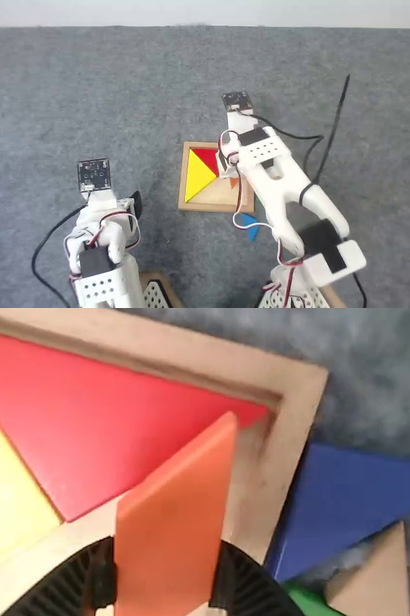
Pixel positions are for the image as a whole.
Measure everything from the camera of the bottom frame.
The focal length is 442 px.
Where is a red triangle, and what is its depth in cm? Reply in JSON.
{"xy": [93, 415], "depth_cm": 12.5}
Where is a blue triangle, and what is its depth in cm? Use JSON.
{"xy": [348, 499], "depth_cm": 13.1}
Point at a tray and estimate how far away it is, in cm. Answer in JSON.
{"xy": [291, 455], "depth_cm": 12.7}
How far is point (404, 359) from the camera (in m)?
0.126
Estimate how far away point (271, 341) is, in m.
0.127
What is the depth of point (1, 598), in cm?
15.3
